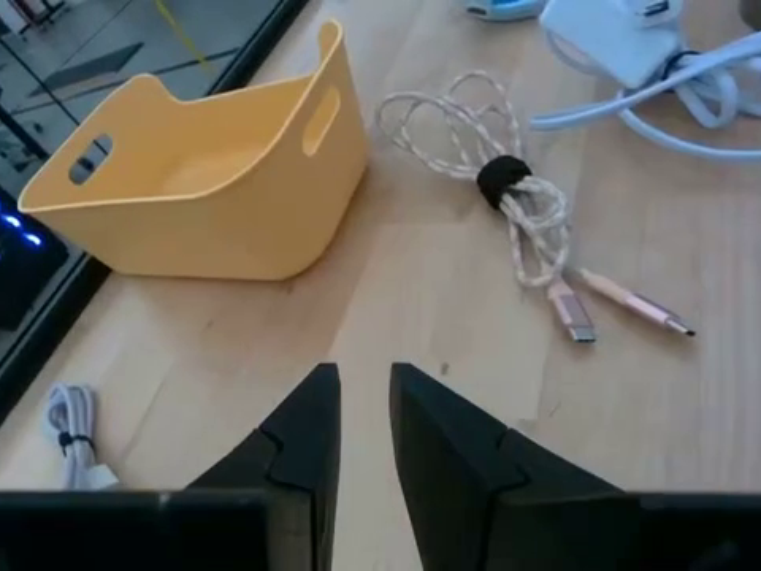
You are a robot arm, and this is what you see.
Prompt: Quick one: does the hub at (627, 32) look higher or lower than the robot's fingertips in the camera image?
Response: higher

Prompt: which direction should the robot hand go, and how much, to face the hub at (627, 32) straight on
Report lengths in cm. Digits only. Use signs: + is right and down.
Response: [+13.4, -8.7]

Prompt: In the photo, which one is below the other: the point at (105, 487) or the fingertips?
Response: the point at (105, 487)

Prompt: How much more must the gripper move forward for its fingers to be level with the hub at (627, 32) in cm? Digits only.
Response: 16.5

